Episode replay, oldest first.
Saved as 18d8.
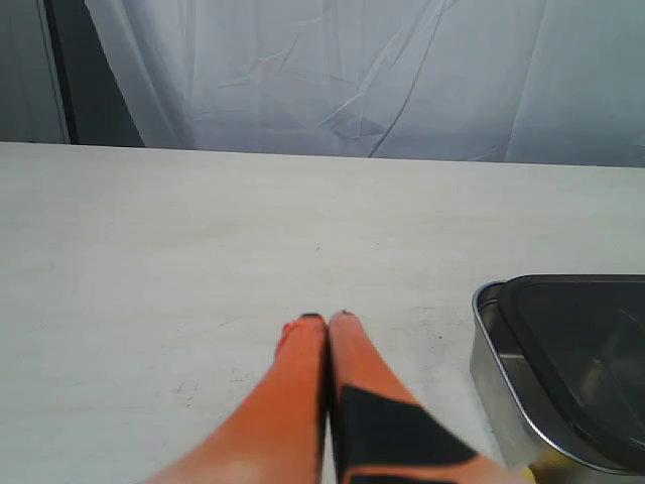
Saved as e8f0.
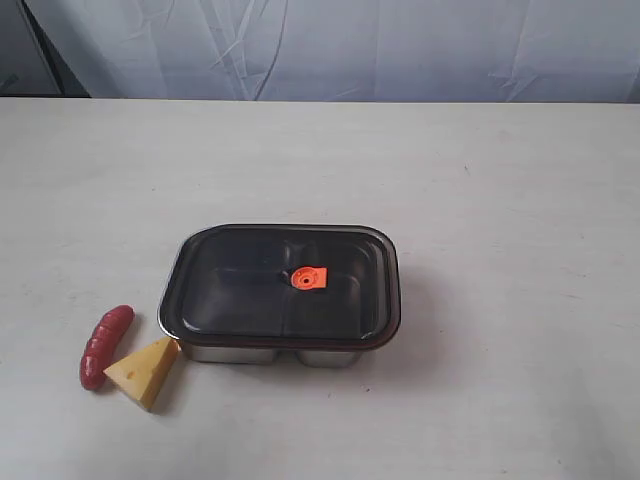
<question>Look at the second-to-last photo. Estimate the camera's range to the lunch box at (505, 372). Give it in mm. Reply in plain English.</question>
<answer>Roughly 289 mm.</answer>
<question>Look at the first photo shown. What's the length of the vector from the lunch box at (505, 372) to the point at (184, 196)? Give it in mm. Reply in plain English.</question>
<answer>They're about 400 mm apart.</answer>
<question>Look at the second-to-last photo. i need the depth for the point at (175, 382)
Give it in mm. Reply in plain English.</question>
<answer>Estimated at 343 mm.</answer>
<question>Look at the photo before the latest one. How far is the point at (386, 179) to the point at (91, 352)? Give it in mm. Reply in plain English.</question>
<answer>My estimate is 412 mm.</answer>
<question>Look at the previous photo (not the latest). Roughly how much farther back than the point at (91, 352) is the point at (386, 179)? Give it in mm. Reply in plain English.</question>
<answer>by 291 mm</answer>
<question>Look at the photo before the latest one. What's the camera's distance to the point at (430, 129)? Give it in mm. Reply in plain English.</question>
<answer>789 mm, roughly.</answer>
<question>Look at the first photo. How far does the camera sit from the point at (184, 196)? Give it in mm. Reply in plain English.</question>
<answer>Depth: 568 mm.</answer>
